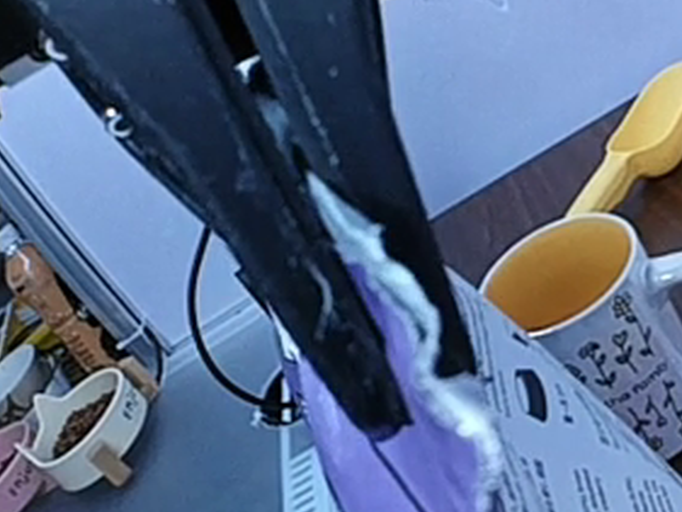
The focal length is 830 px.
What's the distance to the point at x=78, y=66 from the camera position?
The depth is 8.7 centimetres.

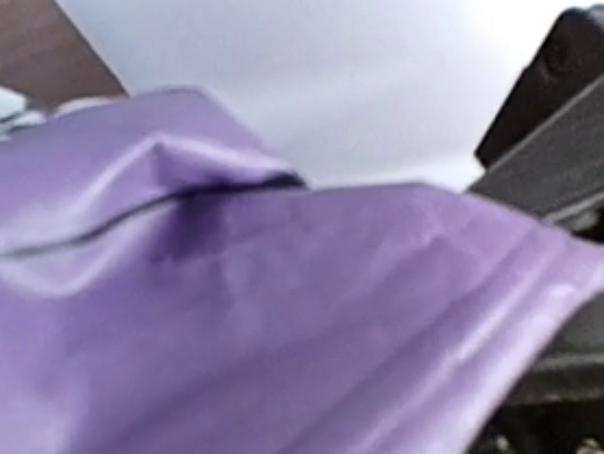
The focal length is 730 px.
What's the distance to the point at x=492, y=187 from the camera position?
The depth is 9.6 centimetres.

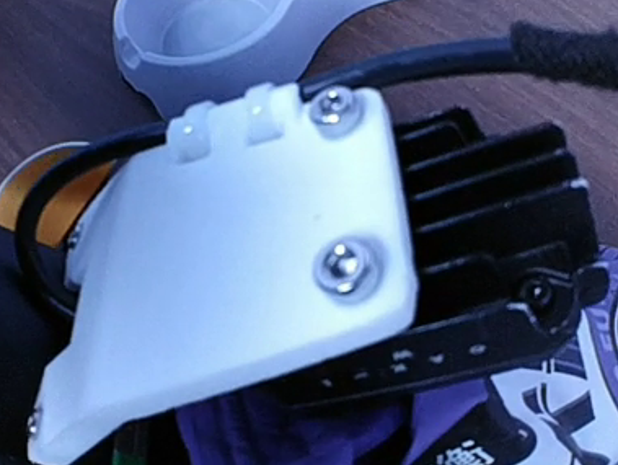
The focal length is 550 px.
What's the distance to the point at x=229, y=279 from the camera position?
The depth is 6.8 centimetres.

